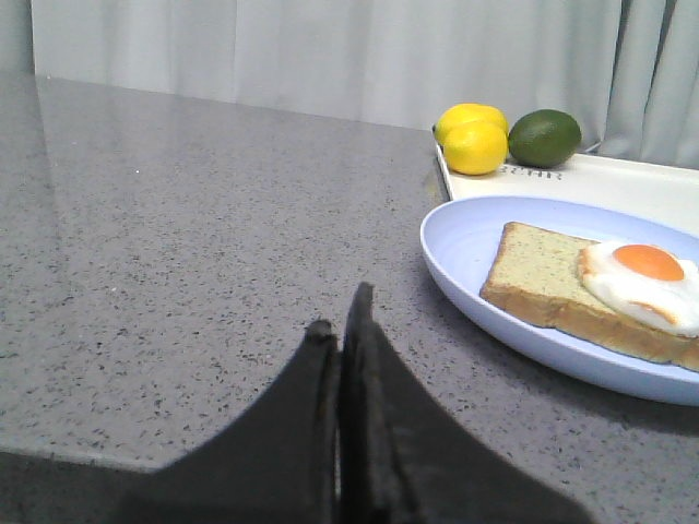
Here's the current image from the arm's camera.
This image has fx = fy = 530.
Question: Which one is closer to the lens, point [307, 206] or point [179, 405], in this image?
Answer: For point [307, 206] versus point [179, 405], closer to the camera is point [179, 405].

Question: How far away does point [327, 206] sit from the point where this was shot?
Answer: Point [327, 206] has a depth from the camera of 44.4 cm.

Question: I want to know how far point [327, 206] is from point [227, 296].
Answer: distance from point [327, 206] to point [227, 296] is roughly 16.7 cm

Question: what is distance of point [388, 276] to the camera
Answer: The depth of point [388, 276] is 34.0 cm.

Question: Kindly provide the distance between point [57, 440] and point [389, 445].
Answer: The segment joining point [57, 440] and point [389, 445] has a length of 17.2 cm.

